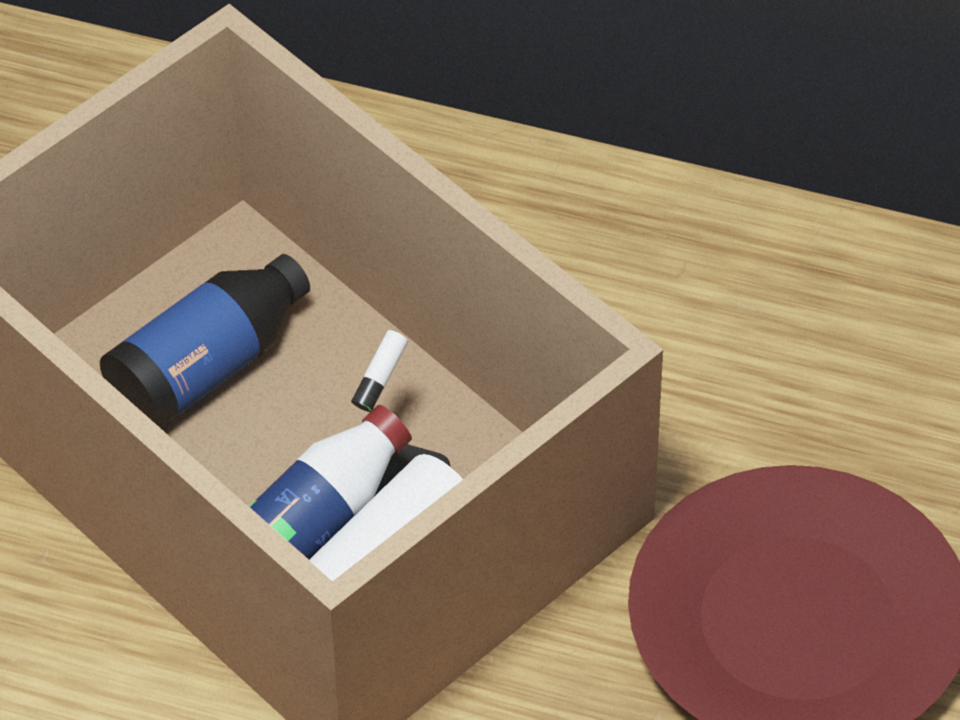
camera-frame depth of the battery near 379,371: 2.21 metres
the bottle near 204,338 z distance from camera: 2.26 metres
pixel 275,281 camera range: 2.30 metres
